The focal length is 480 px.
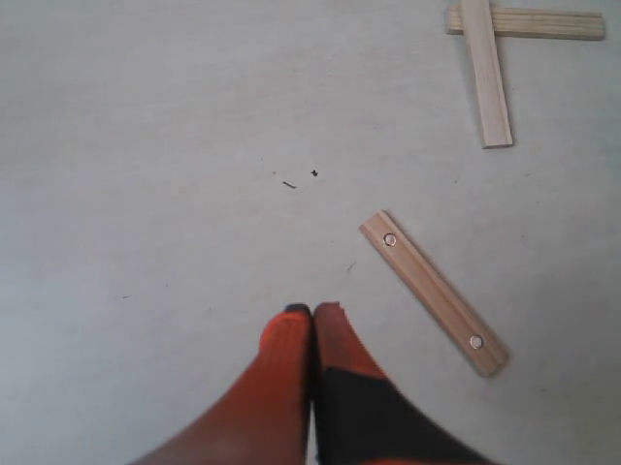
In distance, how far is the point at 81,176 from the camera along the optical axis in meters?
0.281

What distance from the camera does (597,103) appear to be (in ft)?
1.054

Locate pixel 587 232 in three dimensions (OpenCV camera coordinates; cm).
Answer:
(17.1, 1.3, 29.6)

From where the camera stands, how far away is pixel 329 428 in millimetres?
71

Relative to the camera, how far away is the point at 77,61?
0.300 metres

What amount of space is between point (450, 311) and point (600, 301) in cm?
9.3

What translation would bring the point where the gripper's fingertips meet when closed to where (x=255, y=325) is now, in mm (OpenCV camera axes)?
(-31, 31, 146)

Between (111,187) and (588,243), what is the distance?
0.945 feet

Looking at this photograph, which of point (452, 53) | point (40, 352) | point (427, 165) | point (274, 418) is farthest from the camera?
point (452, 53)

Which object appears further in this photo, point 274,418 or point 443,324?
point 443,324

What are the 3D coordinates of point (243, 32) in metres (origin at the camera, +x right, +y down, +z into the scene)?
(-0.043, -0.117, 0.315)

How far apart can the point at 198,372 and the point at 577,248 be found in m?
0.234

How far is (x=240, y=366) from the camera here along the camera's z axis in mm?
259

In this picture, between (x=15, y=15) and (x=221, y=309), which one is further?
(x=15, y=15)

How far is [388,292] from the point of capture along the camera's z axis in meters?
0.276

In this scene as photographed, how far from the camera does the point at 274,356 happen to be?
8.9 centimetres

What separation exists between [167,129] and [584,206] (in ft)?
0.861

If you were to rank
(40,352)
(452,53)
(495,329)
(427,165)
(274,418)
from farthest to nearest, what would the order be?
(452,53) > (427,165) > (495,329) > (40,352) > (274,418)

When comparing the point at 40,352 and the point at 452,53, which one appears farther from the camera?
the point at 452,53

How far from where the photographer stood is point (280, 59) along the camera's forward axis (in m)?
0.312

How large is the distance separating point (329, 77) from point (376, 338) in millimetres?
166

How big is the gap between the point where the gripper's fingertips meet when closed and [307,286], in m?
0.154

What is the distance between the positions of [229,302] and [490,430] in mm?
158

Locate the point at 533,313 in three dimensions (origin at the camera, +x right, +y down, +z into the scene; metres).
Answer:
(0.130, 0.060, 0.280)

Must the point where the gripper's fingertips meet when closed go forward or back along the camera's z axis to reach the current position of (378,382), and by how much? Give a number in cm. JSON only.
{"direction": "back", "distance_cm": 3.8}

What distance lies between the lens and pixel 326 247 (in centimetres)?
28.1

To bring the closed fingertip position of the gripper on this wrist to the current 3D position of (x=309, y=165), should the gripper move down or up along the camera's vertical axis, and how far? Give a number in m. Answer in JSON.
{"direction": "up", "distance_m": 0.060}
